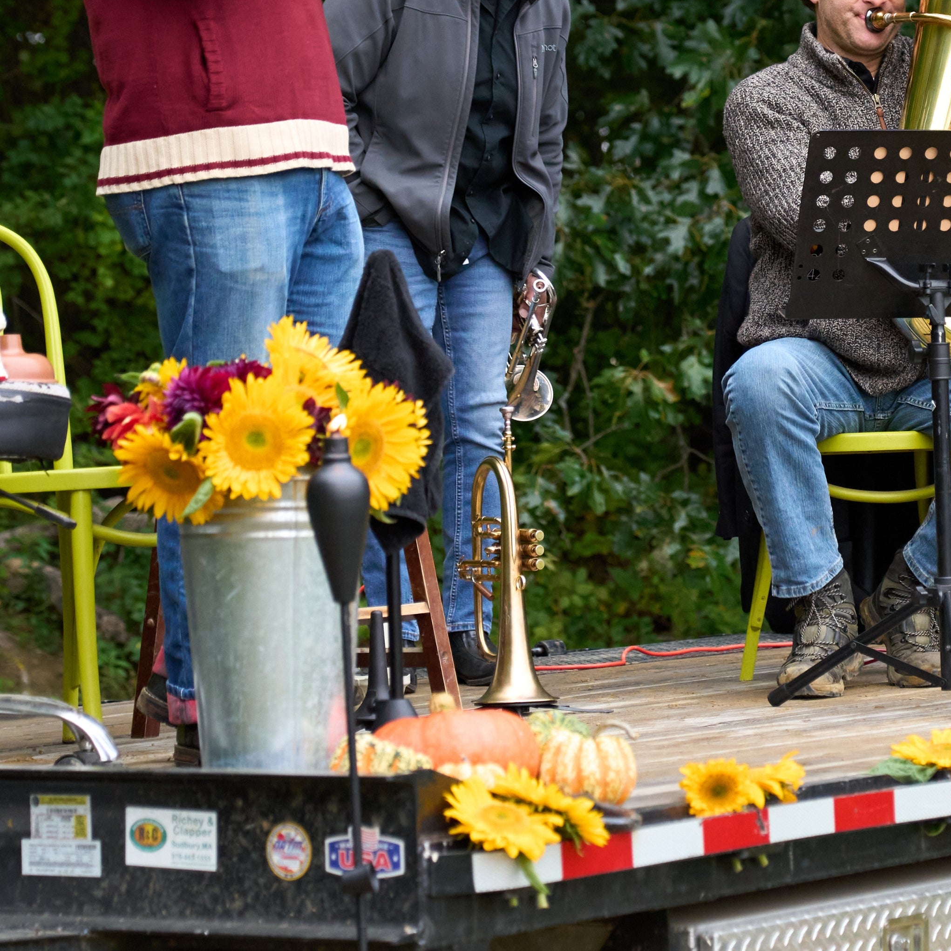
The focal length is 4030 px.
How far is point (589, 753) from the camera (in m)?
4.53
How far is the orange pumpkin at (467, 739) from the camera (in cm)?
456.2
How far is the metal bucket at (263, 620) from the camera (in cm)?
484.4
